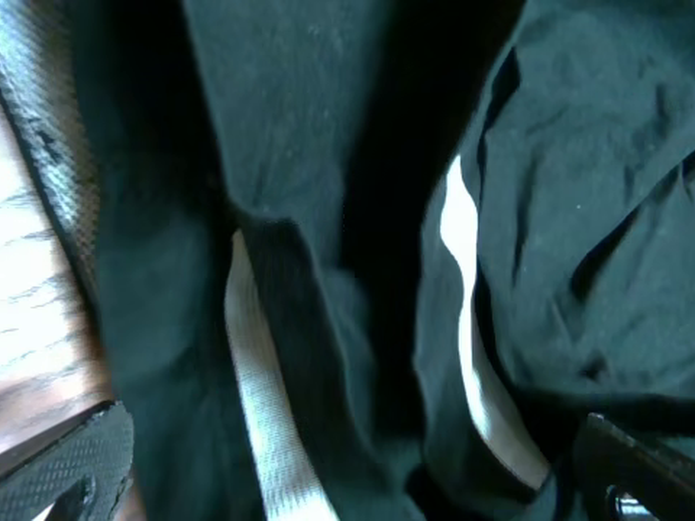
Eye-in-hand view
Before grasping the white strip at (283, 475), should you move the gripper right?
No
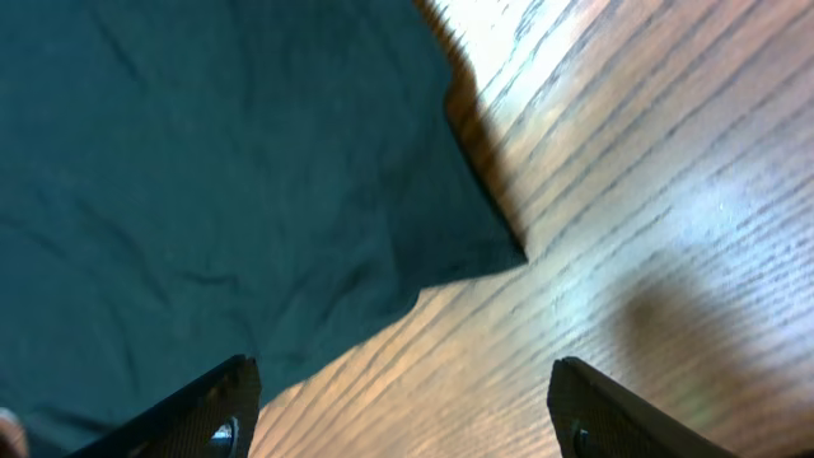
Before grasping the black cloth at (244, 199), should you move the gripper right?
No
